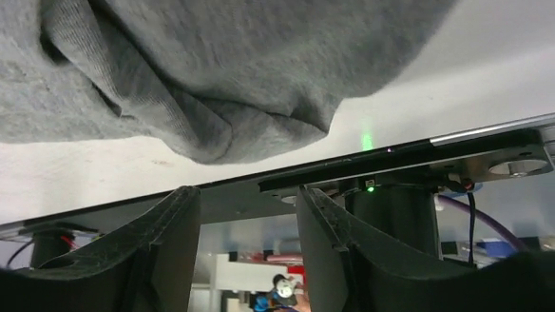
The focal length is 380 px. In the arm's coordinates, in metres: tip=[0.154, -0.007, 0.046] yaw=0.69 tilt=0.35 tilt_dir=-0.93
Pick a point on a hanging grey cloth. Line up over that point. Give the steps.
Hanging grey cloth: pixel (213, 29)
Going straight down, the gripper lands at: (242, 161)
Offset right in the picture ≈ -0.006 m
Offset up in the picture ≈ 0.074 m
Picture right, in the arm's axes = (cos(yaw), sin(yaw)) = (cos(0.69), sin(0.69)) = (0.771, 0.637)
Picture up, in the arm's axes = (-sin(yaw), cos(yaw)) = (-0.637, 0.771)
Move = offset right · picture right + offset up · picture up = -0.006 · (0.771, 0.637) + 0.074 · (-0.637, 0.771) = (-0.052, 0.053) m
Goal = tip + move = (0.154, -0.007) + (-0.052, 0.053) = (0.102, 0.046) m
Length of the move = √((-0.052)² + 0.053²) = 0.074 m
Lined up already (within 0.02 m)? 0.074 ≥ 0.02, so no
